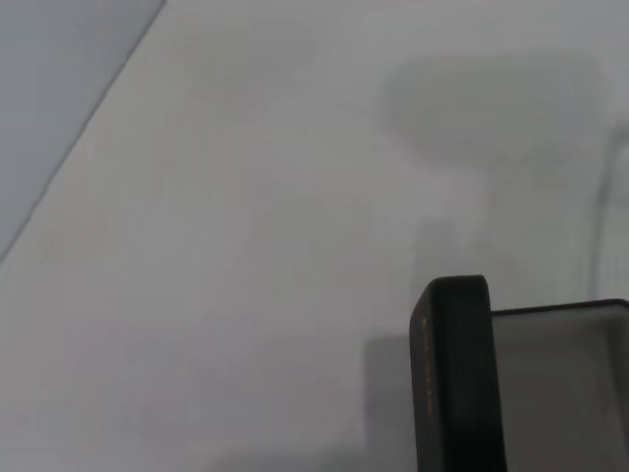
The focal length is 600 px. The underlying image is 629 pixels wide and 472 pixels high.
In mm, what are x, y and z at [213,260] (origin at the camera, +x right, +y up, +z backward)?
(-48, -11, -302)

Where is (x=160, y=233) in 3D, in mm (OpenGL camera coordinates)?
(-78, 3, -318)

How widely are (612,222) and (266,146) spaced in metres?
0.175

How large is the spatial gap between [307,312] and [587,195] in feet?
0.457

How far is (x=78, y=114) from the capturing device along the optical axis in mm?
360

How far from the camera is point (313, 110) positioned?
33.2cm

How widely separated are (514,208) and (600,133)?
0.056 m

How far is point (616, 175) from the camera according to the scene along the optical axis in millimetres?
277

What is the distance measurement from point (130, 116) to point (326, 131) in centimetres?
12.7

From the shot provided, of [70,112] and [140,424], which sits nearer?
[140,424]

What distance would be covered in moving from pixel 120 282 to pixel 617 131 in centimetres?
25.5

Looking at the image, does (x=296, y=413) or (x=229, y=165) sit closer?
(x=296, y=413)

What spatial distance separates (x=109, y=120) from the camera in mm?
367

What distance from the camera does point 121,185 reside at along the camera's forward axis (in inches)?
13.55

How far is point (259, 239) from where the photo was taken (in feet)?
0.994

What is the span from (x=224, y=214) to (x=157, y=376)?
0.288 ft

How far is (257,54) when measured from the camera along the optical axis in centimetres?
36.0

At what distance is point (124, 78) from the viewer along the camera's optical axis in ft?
1.229

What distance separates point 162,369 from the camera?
0.936 feet

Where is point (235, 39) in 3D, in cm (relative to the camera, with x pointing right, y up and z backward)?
(-4.4, 12.2, -36.8)
